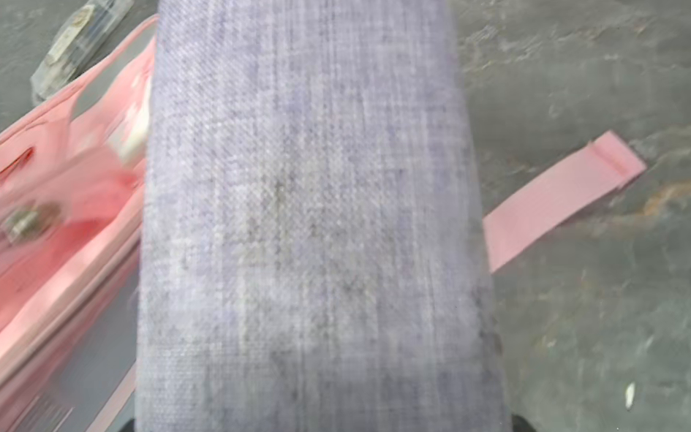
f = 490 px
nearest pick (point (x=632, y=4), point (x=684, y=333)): point (x=684, y=333)
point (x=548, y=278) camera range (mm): 265
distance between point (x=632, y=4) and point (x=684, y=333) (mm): 172
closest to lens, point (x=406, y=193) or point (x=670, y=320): point (x=406, y=193)
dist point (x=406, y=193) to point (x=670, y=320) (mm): 220
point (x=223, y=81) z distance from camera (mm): 83
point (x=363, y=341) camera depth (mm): 74
